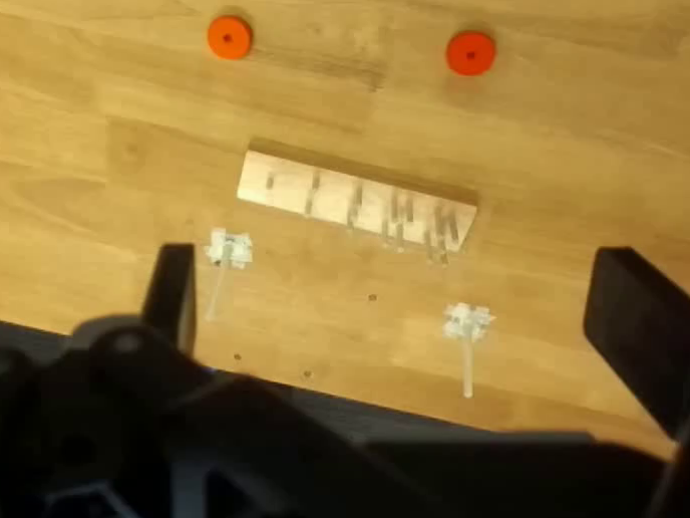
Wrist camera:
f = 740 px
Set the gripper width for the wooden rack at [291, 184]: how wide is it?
50 mm
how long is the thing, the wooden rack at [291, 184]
215 mm
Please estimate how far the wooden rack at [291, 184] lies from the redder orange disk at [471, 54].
195 mm
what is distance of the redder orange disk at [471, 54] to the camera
594 mm
